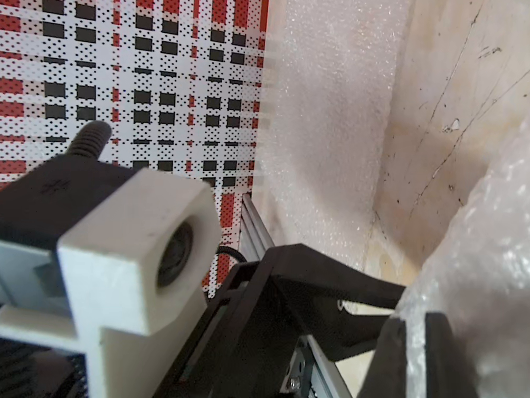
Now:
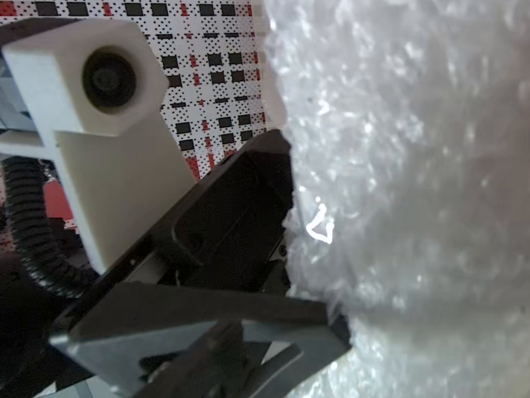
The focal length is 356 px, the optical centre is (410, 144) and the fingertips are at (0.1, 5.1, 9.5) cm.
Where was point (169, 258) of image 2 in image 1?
out of view
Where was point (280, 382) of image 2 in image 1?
out of view
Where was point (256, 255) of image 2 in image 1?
[271, 386]
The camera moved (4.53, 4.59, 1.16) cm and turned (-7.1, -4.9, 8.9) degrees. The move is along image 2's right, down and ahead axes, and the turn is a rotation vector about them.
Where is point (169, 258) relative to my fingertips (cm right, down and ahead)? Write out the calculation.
Same point in image 1: out of view, so can't triangulate
Depth ≈ 15.1 cm
Right of the camera ≈ -10.3 cm
Down from the camera ≈ 4.5 cm
From the fingertips = (right, down, depth) - fingertips = (-10.3, 4.5, 15.1) - (0.1, 5.1, 9.5) = (-10.4, -0.6, 5.6) cm
If I closed now, would that point be between the fingertips? no
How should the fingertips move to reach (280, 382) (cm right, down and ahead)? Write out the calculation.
Same point in image 1: out of view, so can't triangulate
Depth ≈ 12.2 cm
Right of the camera ≈ -4.5 cm
Down from the camera ≈ 7.6 cm
From the fingertips = (right, down, depth) - fingertips = (-4.5, 7.6, 12.2) - (0.1, 5.1, 9.5) = (-4.6, 2.5, 2.7) cm
If I closed now, would that point be between the fingertips? no
